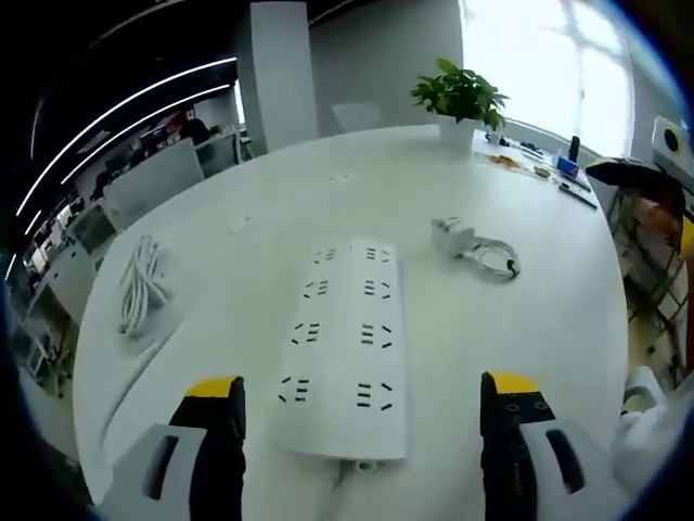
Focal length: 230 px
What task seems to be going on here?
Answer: Handling a power strip and plug
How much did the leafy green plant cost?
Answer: The photo doesn't show the plant's price, so I can't tell.
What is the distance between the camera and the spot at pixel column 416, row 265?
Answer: Approximately 24.8 cm
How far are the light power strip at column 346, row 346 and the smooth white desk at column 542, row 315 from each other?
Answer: Approximately 20.2 cm
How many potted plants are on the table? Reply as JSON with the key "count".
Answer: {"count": 1}
